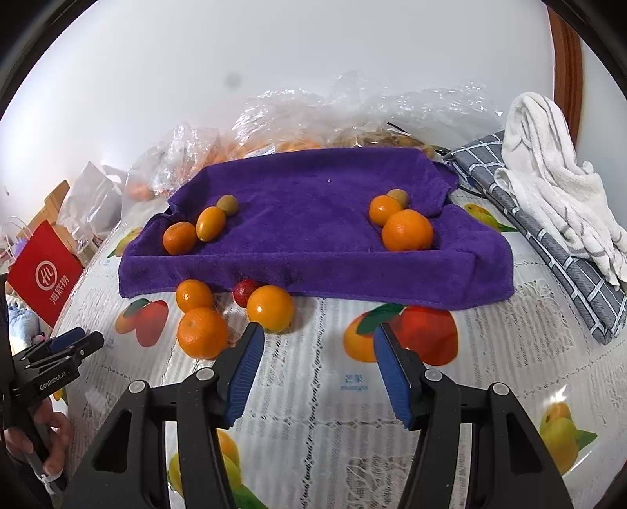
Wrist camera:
<question>When you look at this photo, can you tell me which of the two, point x=455, y=216 or point x=181, y=156, is positioned farther away from the camera that took it? Answer in a sentence.</question>
<answer>That's point x=181, y=156.</answer>
<question>Report the depth value at point x=149, y=297. Tell me briefly.</question>
<answer>Roughly 21 cm.</answer>
<question>For this image, determine the depth of point x=327, y=101. Answer in a sentence.</question>
<answer>That's 32 cm.</answer>
<question>Determine whether point x=287, y=271 is positioned at a distance of less than 10 cm from the camera. Yes or no?</question>
<answer>No</answer>
